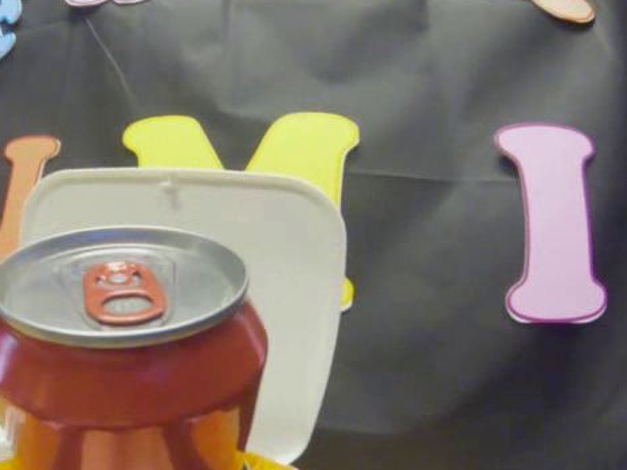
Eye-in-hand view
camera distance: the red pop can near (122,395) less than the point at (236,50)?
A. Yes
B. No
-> A
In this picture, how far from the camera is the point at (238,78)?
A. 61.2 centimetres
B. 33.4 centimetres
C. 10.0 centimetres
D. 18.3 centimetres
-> A
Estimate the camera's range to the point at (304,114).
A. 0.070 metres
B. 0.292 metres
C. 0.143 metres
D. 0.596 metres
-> D
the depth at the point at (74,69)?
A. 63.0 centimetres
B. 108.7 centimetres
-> A
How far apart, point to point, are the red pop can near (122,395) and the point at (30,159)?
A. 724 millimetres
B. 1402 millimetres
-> A
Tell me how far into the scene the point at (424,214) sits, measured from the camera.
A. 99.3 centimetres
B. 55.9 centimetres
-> B
